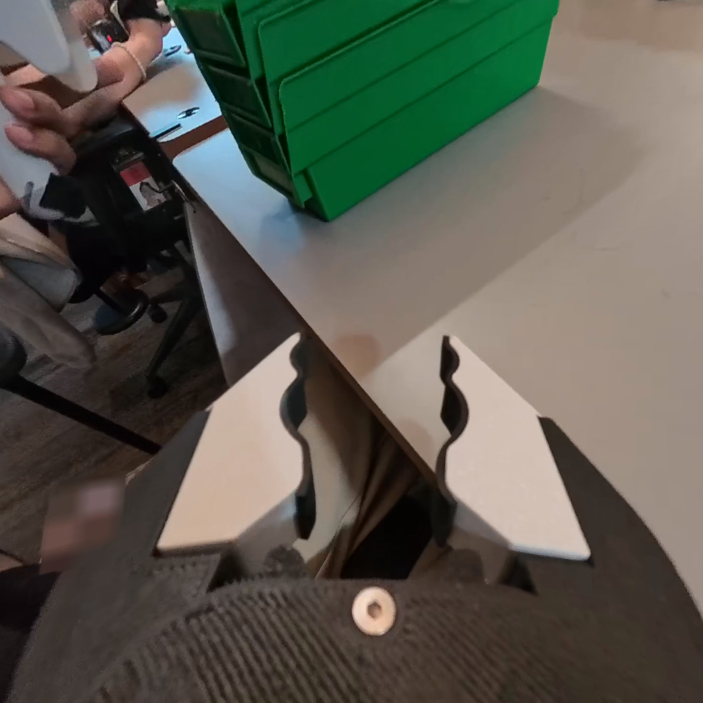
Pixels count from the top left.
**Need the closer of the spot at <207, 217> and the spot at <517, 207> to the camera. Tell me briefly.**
The spot at <517, 207> is in front.

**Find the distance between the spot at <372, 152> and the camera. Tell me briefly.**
The depth is 28.7 cm.

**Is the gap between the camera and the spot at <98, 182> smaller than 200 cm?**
Yes.

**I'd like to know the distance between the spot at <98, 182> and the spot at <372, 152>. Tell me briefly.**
approx 73.1 cm

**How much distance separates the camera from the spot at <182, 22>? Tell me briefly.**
The spot at <182, 22> sits about 23.7 cm away.

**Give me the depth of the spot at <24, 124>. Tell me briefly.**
Approximately 24.2 cm.

